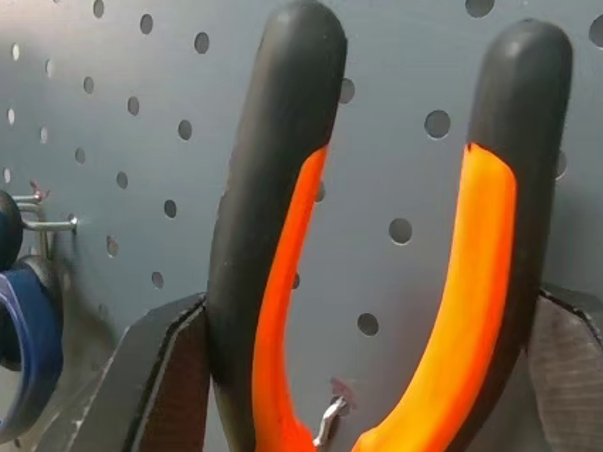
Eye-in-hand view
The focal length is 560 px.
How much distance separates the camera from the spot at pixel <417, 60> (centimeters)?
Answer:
approximately 11.6 cm
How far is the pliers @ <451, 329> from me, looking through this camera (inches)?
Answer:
approximately 3.3 in
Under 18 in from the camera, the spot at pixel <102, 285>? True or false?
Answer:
true
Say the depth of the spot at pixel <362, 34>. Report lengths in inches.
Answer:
approximately 4.8 in
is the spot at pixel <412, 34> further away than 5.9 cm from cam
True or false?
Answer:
true
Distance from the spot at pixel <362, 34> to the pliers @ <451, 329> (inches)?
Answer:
approximately 2.7 in
